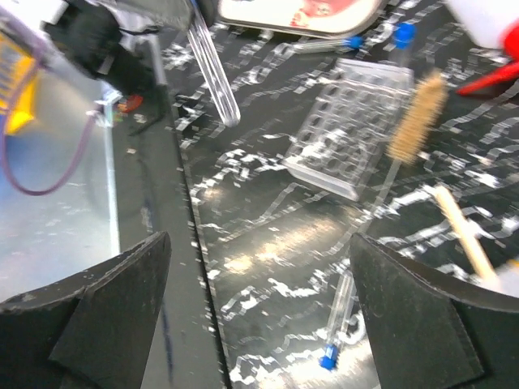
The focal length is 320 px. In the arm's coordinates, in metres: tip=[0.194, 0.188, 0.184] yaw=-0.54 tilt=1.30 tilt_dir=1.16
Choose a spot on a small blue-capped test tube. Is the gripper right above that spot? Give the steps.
Small blue-capped test tube: pixel (353, 42)
Where the gripper would land: (336, 285)
Error right in the image ~ 0.051 m
Error up in the image ~ 0.272 m
Image right, in the arm's axes = (cos(yaw), sin(yaw)) = (cos(-0.54), sin(-0.54)) = (0.858, -0.514)
Image up, in the arm's axes = (-sin(yaw), cos(yaw)) = (0.514, 0.858)
Move = error right * image right + error up * image up = 0.051 * (0.858, -0.514) + 0.272 * (0.514, 0.858) = (0.184, 0.207) m
New position = tip + move = (0.194, 0.188) + (0.184, 0.207) = (0.378, 0.395) m
Length of the move = sqrt(0.184**2 + 0.207**2) = 0.277 m
Lined up (within 0.02 m)? 0.277 >= 0.02, so no
